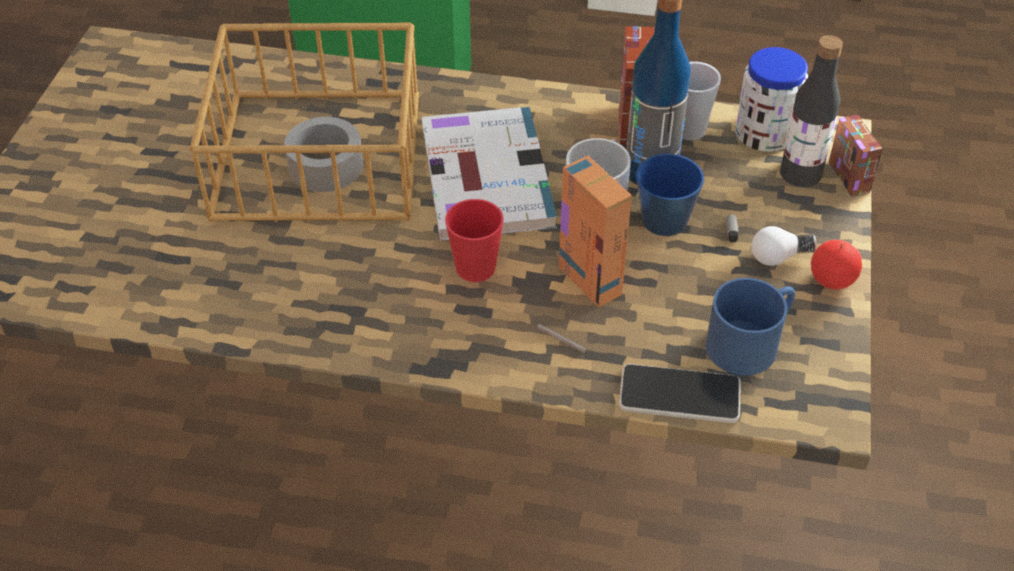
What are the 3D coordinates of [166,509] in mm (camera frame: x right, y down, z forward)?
(-637, 420, 2357)

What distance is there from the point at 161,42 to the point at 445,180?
1.920 ft

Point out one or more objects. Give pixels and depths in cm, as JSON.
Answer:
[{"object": "plug", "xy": [732, 228], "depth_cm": 171.5}, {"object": "bottle", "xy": [659, 91], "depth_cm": 166.3}]

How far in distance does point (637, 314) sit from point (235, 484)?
3.542 feet

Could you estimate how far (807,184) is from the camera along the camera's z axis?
178.9cm

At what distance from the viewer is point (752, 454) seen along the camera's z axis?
7.995 ft

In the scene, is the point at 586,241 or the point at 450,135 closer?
the point at 586,241

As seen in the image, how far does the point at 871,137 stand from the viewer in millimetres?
1738

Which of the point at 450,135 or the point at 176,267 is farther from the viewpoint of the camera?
the point at 450,135

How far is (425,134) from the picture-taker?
184.0 centimetres

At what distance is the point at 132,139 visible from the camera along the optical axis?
1866 millimetres

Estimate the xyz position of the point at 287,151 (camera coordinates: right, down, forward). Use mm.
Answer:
(-287, -175, 1651)

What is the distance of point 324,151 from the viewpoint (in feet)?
5.414

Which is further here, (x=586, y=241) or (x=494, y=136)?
(x=494, y=136)

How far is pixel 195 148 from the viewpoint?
5.410 ft

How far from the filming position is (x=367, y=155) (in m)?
1.658

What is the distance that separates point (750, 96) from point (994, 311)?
3.866 ft

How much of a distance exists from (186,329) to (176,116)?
0.431 m
